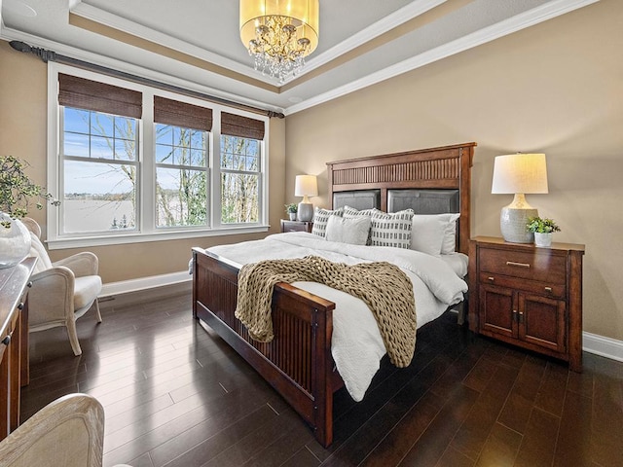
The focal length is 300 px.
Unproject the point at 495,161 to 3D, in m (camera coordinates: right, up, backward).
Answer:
(1.59, 0.63, -2.57)

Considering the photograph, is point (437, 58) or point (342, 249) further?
point (437, 58)

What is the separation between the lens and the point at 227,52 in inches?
147

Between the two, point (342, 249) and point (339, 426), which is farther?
point (342, 249)

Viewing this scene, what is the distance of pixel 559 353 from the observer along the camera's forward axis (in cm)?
219

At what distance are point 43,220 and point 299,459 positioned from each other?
3.70 meters

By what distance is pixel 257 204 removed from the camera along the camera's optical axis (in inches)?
210

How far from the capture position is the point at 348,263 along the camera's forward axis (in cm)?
236

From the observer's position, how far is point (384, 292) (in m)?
1.71

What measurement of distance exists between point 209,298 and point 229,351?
0.54 m

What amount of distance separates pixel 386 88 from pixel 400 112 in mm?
414

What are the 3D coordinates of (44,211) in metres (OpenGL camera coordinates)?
(-2.96, 0.24, -3.30)

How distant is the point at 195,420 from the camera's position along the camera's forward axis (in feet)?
5.38

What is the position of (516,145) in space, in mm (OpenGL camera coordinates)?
(1914, 823, -2781)

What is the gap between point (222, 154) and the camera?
15.7ft

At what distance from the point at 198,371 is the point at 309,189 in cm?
314

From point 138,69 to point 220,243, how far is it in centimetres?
257

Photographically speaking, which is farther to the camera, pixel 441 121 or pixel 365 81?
pixel 365 81

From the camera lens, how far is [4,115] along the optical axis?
3053 mm

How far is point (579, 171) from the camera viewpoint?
245cm

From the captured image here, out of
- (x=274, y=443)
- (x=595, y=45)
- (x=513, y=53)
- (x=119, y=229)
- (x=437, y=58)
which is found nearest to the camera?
(x=274, y=443)

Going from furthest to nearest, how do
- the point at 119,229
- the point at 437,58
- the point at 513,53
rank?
the point at 119,229, the point at 437,58, the point at 513,53

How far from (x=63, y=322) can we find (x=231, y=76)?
11.4ft
